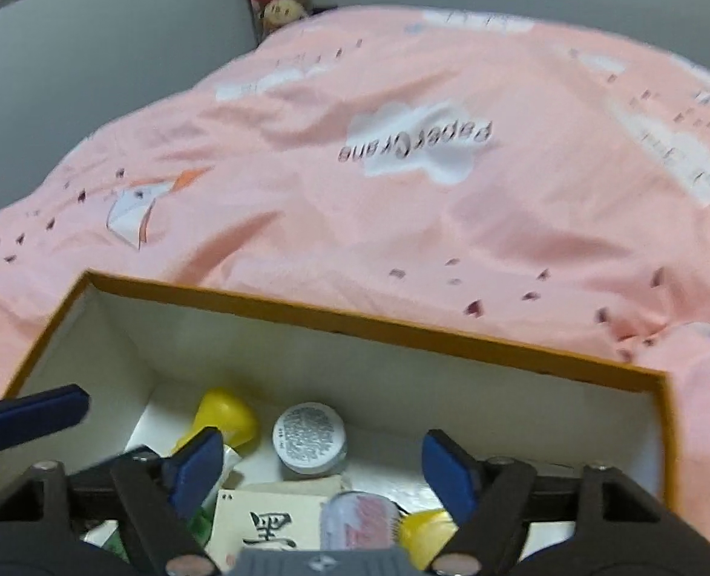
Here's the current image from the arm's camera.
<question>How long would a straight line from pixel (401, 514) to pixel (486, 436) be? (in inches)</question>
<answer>About 2.5 inches.</answer>
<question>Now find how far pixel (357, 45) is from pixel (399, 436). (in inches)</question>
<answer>About 24.7 inches.</answer>
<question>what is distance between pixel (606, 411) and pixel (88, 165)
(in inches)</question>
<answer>About 24.5 inches.</answer>
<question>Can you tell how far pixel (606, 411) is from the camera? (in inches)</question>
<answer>About 7.1 inches.</answer>
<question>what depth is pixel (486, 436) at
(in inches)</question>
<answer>About 9.1 inches.</answer>
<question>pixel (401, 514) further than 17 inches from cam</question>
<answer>No.</answer>
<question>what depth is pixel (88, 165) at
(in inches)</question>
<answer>About 20.5 inches.</answer>
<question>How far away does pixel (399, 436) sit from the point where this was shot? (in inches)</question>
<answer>About 10.1 inches.</answer>
